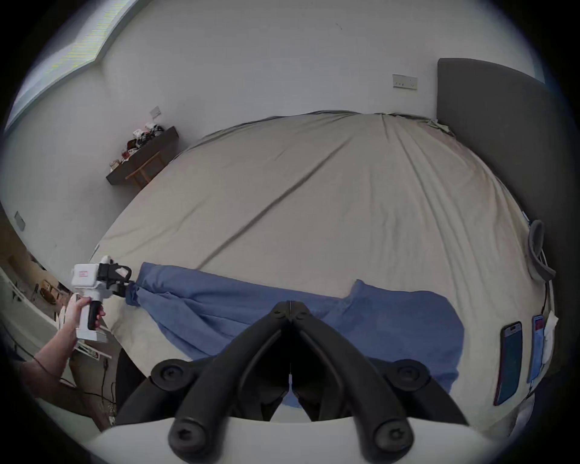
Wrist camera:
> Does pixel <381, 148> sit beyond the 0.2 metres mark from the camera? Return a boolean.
true
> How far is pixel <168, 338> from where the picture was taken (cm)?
22.8 centimetres
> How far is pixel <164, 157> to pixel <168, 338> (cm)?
173.7 centimetres
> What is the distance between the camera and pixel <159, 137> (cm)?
113.7 centimetres
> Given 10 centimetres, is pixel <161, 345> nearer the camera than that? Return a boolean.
false
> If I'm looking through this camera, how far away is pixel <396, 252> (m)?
0.272 metres
